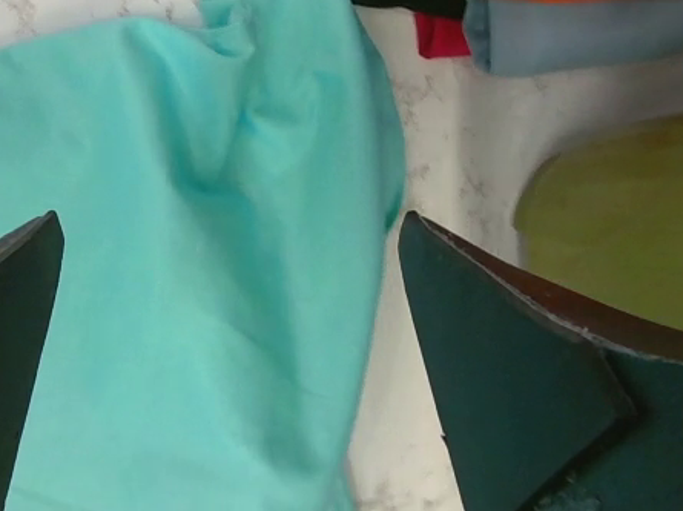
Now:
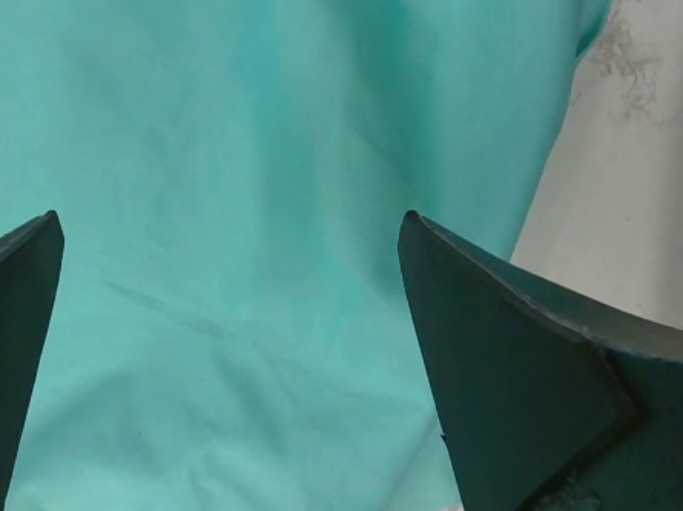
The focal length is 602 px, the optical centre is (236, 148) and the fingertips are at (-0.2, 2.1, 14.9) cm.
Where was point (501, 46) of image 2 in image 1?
[330, 229]
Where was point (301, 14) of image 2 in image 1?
[170, 219]
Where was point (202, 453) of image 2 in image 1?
out of view
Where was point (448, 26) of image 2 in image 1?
[290, 217]
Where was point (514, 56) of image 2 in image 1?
[341, 236]
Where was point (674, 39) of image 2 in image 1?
[451, 205]
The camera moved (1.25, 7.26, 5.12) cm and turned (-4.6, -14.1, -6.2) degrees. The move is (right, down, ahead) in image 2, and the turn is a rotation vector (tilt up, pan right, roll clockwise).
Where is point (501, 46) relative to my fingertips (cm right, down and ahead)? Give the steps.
Match in image 1: (330, 229)
Lens distortion: small
With the camera's turn undone = (330, 229) rotated by (4.6, 14.1, 6.2) degrees = (482, 203)
Disparity in y = 203 − 46 = 157 px
Pixels from centre = 203 − 148 = 55 px
Depth = (focal length × move down − pixels from centre × move ahead) ÷ disparity = (602 × 7.26 − 55 × 5.12) ÷ 157 = (4370.52 − 281.6) ÷ 157 = 4088.92 ÷ 157 = 26.0 cm
Right of the camera = (x − centre x) × depth ÷ focal length = (501 − 236) × 26.0 ÷ 602 = 11.4 cm
Down from the camera = (y − centre y) × depth ÷ focal length = (46 − 148) × 26.0 ÷ 602 = -4.4 cm
Offset = (right, down, depth) − fingertips = (11.4, -4.4, 26.0) − (-0.2, 2.1, 14.9) = (11.6, -6.5, 11.1) cm
Between the fingers? no
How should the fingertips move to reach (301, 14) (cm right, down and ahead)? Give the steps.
Match in image 1: (170, 219)
Lens distortion: small
With the camera's turn undone = (170, 219) rotated by (4.6, 14.1, 6.2) degrees = (314, 171)
Disparity in y = 171 − 14 = 157 px
Pixels from centre = 171 − 148 = 23 px
Depth = (focal length × move down − pixels from centre × move ahead) ÷ disparity = (602 × 7.26 − 23 × 5.12) ÷ 157 = (4370.52 − 117.76) ÷ 157 = 4252.76 ÷ 157 = 27.1 cm
Right of the camera = (x − centre x) × depth ÷ focal length = (301 − 236) × 27.1 ÷ 602 = 2.9 cm
Down from the camera = (y − centre y) × depth ÷ focal length = (14 − 148) × 27.1 ÷ 602 = -6.0 cm
Offset = (right, down, depth) − fingertips = (2.9, -6.0, 27.1) − (-0.2, 2.1, 14.9) = (3.1, -8.1, 12.2) cm
Between the fingers? no
